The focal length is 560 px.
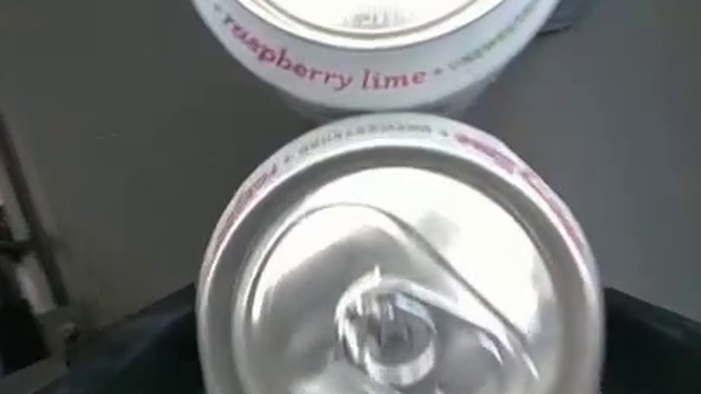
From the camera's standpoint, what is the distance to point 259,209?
85 millimetres

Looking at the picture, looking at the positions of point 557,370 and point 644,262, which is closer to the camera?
point 557,370

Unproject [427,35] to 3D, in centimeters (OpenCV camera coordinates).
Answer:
(1.2, -2.5, 8.7)

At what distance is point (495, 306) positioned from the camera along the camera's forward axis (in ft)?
0.277

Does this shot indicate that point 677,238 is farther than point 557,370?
Yes

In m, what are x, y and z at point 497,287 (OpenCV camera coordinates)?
(0.022, 0.014, 0.085)

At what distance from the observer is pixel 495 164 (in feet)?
0.279

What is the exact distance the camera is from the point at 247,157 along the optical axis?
0.208m

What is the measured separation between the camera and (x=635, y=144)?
19.7 centimetres

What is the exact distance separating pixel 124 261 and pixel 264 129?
7.3 cm

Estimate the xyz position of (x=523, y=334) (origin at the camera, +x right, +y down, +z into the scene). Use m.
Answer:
(0.026, 0.021, 0.084)

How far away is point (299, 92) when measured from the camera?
0.096 metres

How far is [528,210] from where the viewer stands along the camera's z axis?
0.086m

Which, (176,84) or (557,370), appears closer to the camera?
(557,370)

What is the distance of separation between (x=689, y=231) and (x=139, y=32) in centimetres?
21.1

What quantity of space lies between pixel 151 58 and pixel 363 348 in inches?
6.53

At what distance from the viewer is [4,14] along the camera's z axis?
0.215 m

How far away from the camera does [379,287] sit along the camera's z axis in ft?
0.275

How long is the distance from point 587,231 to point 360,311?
14.0cm

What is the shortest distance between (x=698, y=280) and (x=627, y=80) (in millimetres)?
74

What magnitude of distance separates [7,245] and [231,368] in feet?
0.536
